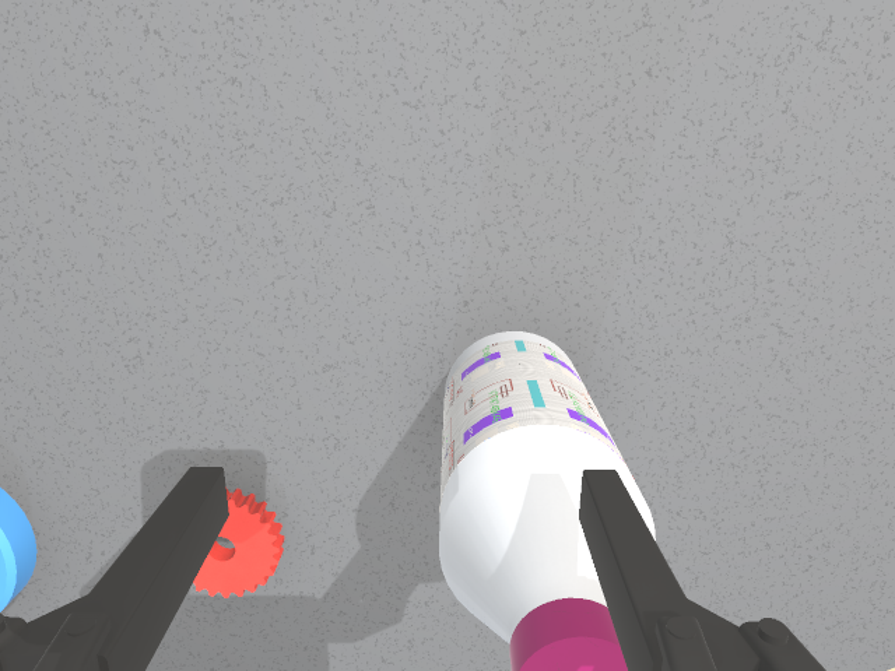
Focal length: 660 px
To center the gripper on the gear, go left or right? -> Left, that's it.
To center the gripper on the bottle, go left or right? -> Right, that's it.
To center the gripper on the spot at column 811, row 273, go left or right? -> Right, that's it.
